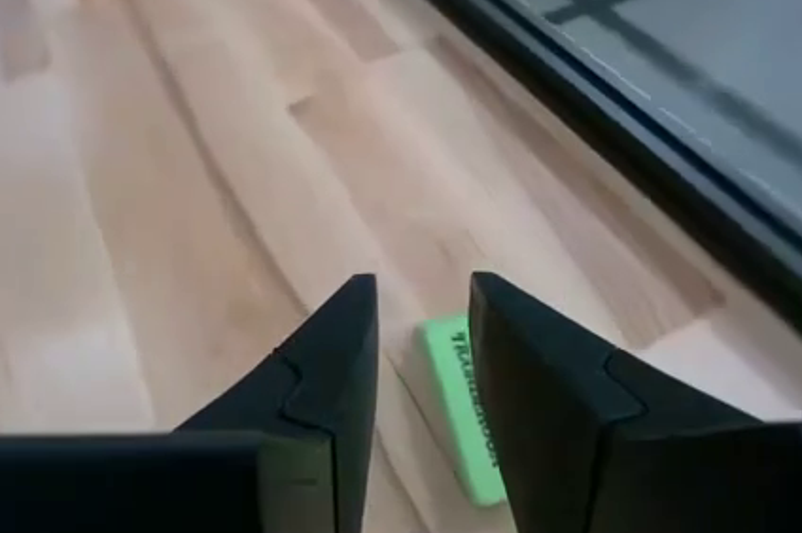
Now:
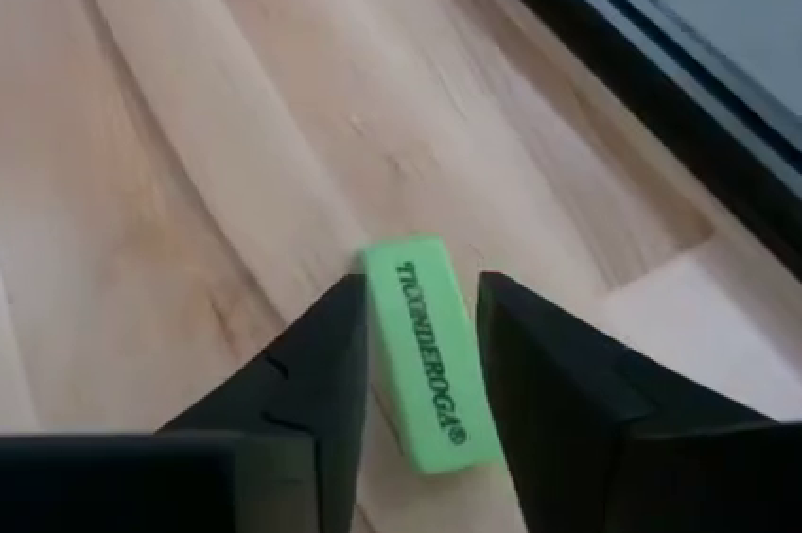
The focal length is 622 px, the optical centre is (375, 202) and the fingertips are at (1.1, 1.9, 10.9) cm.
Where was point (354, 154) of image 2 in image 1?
[411, 243]
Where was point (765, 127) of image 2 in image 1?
[759, 209]
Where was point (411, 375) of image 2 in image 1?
[467, 424]
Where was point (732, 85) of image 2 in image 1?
[729, 174]
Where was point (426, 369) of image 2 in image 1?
[479, 419]
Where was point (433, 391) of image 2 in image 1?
[485, 437]
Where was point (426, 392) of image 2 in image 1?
[480, 438]
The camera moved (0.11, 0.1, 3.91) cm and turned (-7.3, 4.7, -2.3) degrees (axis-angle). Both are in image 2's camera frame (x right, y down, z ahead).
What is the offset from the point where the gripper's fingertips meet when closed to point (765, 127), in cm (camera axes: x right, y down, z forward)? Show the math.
In image 1: (759, 209)
Lens distortion: small
Without the rotation = (759, 209) rotated by (7.3, -4.7, 2.3) degrees = (694, 145)
Disparity in x = 694 - 765 = -71 px
Pixels from centre = 694 - 375 = 319 px
Depth = (focal length * move right - pixels from centre * move ahead) / disparity = (622 * 0.11 - 319 * 3.91) / (-71) = (68.42 - 1247.29) / (-71) = -1178.87 / (-71) = 16.6 cm
Right of the camera = (x - centre x) * depth / focal length = (765 - 375) * 16.6 / 622 = 10.4 cm
Down from the camera = (y - centre y) * depth / focal length = (127 - 202) * 16.6 / 622 = -2.0 cm
From the fingertips = (right, down, depth) - fingertips = (10.4, -2.0, 16.6) - (1.1, 1.9, 10.9) = (9.3, -3.9, 5.7) cm
Between the fingers? no
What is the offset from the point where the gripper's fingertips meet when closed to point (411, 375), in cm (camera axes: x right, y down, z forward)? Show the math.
In image 1: (467, 424)
Lens distortion: small
Without the rotation = (467, 424) rotated by (7.3, -4.7, 2.3) degrees = (406, 339)
Disparity in y = 339 - 375 = -36 px
Pixels from centre = 339 - 202 = 137 px
Depth = (focal length * move down - pixels from centre * move ahead) / disparity = (622 * 0.1 - 137 * 3.91) / (-36) = (62.2 - 535.67) / (-36) = -473.47 / (-36) = 13.2 cm
Right of the camera = (x - centre x) * depth / focal length = (411 - 375) * 13.2 / 622 = 0.8 cm
Down from the camera = (y - centre y) * depth / focal length = (375 - 202) * 13.2 / 622 = 3.7 cm
From the fingertips = (right, down, depth) - fingertips = (0.8, 3.7, 13.2) - (1.1, 1.9, 10.9) = (-0.3, 1.8, 2.3) cm
Between the fingers? no
